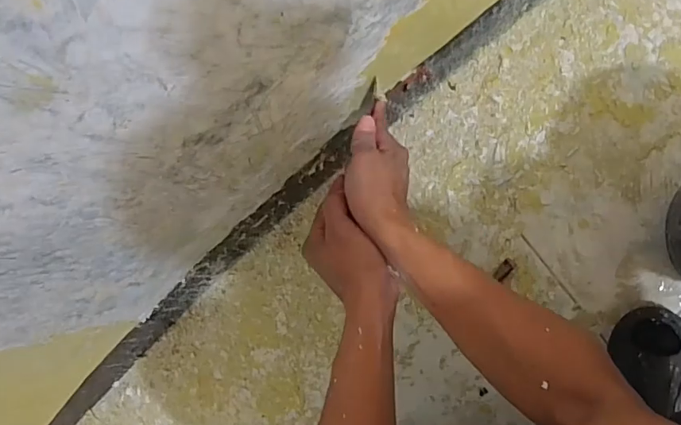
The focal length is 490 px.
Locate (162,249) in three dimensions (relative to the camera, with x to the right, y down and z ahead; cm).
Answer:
(-19.3, 3.9, 50.2)

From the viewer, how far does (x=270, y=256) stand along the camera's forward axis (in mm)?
669

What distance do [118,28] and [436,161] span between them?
1.448 ft

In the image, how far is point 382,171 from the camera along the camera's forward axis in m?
0.428

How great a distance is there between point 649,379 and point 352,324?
35.4 cm

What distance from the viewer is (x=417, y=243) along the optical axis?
15.89 inches

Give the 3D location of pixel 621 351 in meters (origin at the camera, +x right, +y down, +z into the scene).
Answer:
(0.324, 0.163, 0.481)

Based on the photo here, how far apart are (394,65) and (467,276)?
0.736ft

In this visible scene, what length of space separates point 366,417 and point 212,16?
12.54 inches

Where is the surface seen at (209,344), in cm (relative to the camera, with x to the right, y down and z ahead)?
(-20.2, 20.0, 70.8)

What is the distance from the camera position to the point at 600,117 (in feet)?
1.726

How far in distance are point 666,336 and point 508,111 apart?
0.338 meters

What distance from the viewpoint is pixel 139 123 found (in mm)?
303

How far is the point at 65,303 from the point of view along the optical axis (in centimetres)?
43.9

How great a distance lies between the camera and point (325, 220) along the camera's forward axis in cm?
44.1

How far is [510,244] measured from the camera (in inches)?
22.20

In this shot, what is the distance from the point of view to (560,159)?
0.544 meters
